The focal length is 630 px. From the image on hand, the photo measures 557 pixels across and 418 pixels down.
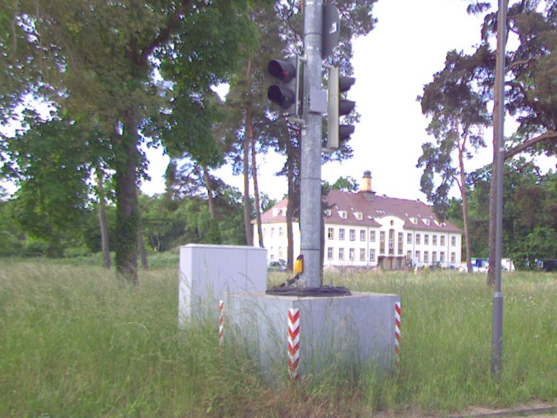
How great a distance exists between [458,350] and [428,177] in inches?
2534

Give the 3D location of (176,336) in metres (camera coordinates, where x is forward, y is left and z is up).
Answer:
(6.08, 0.95, -1.17)

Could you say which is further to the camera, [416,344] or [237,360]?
[416,344]

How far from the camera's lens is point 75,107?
9.18 m

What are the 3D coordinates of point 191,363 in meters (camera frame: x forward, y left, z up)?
(5.97, 0.81, -1.40)

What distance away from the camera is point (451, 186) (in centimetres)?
7263

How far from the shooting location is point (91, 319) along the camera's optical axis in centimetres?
646

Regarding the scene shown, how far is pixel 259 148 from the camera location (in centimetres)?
6039

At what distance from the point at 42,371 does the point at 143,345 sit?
90cm

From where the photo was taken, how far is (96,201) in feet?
67.5

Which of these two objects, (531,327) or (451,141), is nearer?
(531,327)

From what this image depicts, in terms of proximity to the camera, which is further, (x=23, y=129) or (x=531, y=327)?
(x=23, y=129)

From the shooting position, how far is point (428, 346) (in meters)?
7.21

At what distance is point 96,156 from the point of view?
17906mm

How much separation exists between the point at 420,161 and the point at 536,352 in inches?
2517

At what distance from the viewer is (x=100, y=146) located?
18520mm

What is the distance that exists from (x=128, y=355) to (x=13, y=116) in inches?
593

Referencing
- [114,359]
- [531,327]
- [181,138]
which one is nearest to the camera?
[114,359]

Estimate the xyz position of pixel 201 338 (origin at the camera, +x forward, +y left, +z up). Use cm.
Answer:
(586, 70, -115)

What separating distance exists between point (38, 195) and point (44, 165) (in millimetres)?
872

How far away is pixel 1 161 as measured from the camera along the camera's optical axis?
16766 millimetres

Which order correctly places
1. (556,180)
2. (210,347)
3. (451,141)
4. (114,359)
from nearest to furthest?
1. (210,347)
2. (114,359)
3. (556,180)
4. (451,141)

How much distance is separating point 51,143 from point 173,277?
10049 millimetres
